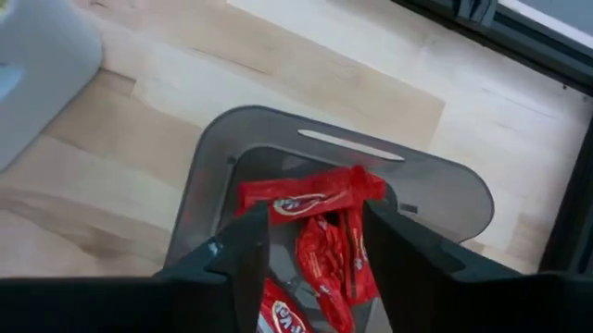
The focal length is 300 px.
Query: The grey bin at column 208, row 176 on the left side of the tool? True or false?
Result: true
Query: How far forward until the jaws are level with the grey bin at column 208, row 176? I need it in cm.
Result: roughly 3.5 centimeters
